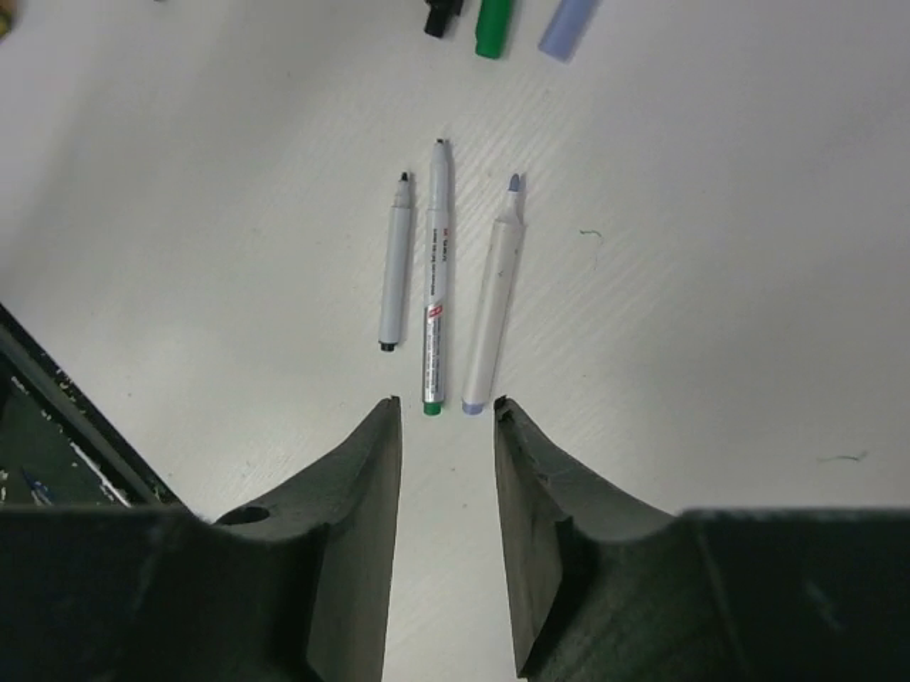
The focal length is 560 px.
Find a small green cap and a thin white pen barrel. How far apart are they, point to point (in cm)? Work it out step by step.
Small green cap: pixel (498, 34), depth: about 22.5 cm
Thin white pen barrel: pixel (506, 233), depth: about 24.3 cm
Gap across the image: about 7.8 cm
Depth gap = 24.3 - 22.5 = 1.8 cm
Straight-line distance = sqrt(gap across the image^2 + depth gap^2) = sqrt(7.8^2 + 1.8^2) = 8.0 cm
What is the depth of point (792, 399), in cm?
22.2
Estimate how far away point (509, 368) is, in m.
0.26
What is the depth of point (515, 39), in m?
0.23
